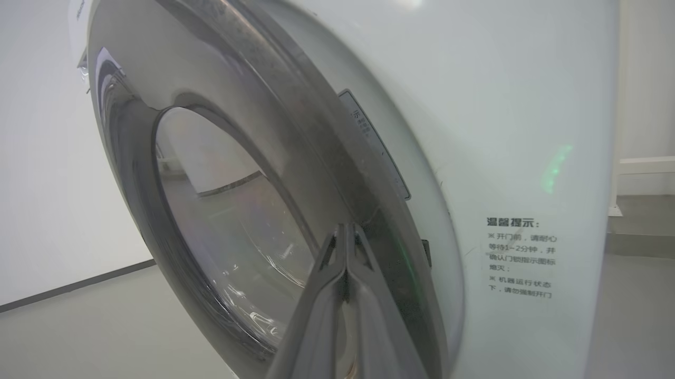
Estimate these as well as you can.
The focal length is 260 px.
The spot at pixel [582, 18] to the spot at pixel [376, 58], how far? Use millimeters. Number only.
76
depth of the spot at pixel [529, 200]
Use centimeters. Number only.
10.9
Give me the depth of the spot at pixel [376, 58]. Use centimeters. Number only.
12.4
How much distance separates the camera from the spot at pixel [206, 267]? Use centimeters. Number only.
36.7
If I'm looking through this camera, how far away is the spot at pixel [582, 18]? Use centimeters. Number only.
8.0
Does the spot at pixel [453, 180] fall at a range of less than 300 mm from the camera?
Yep
